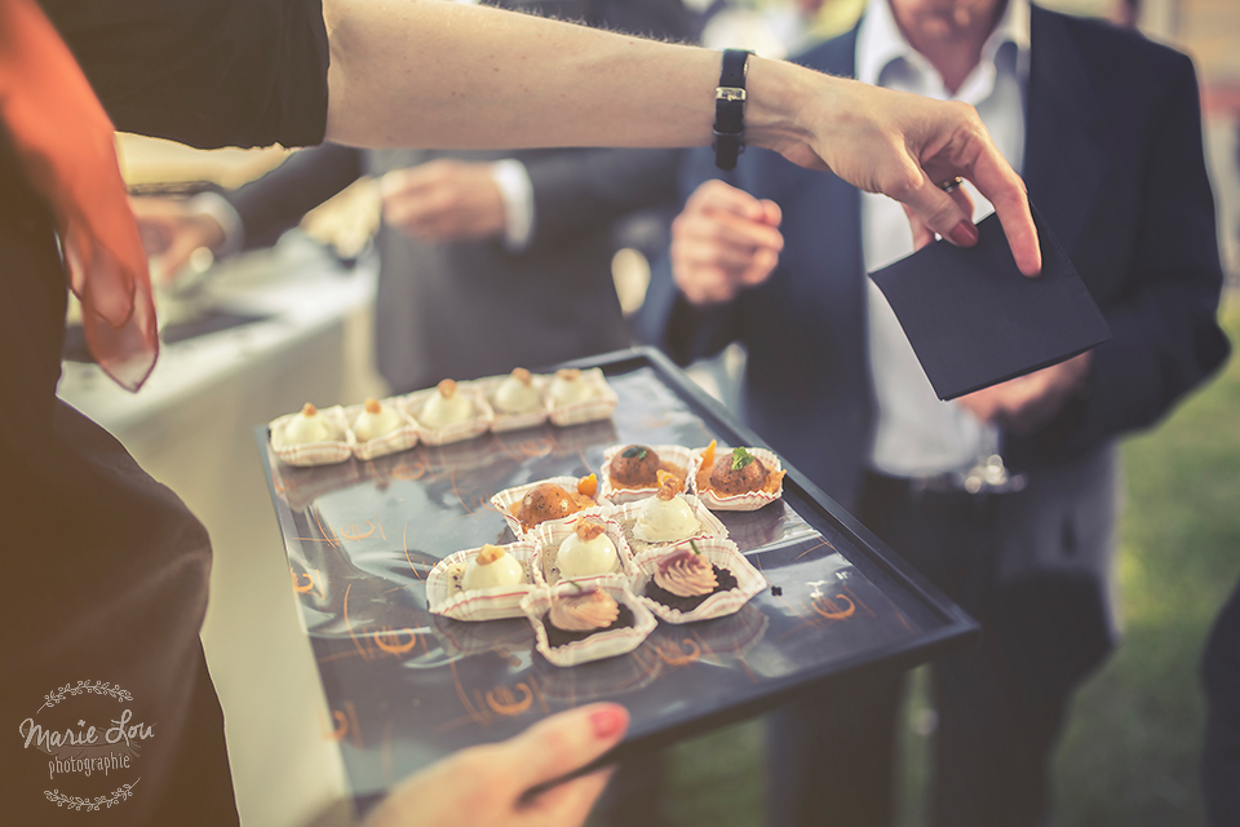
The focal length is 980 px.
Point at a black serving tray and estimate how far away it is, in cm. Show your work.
Pixel: (500, 664)
Opposite edges: (299, 592), (950, 602)
Apparent size = √((950 − 299)² + (602 − 592)²) = 651 px
Real size ≈ 33.6 cm
Depth = focal length × real size ÷ apparent size = 980 × 33.6 ÷ 651 = 50.6 cm
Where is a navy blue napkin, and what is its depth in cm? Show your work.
Pixel: (990, 309)
Opposite edges: (889, 301), (1106, 322)
Apparent size = √((1106 − 889)² + (322 − 301)²) = 218 px
Real size ≈ 11.9 cm
Depth = focal length × real size ÷ apparent size = 980 × 11.9 ÷ 218 = 53.5 cm
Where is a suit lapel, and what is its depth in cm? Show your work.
Pixel: (1062, 131)
Opposite edges: (1049, 12), (1072, 255)
Apparent size = √((1072 − 1049)² + (255 − 12)²) = 244 px
Real size ≈ 20.0 cm
Depth = focal length × real size ÷ apparent size = 980 × 20.0 ÷ 244 = 80.3 cm
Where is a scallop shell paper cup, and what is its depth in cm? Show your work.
Pixel: (596, 640)
Opposite edges: (530, 622), (656, 624)
Apparent size = √((656 − 530)² + (624 − 622)²) = 126 px
Real size ≈ 6.4 cm
Depth = focal length × real size ÷ apparent size = 980 × 6.4 ÷ 126 = 49.8 cm
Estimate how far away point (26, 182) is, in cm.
44.2
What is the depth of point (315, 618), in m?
0.513
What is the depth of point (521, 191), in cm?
109.4
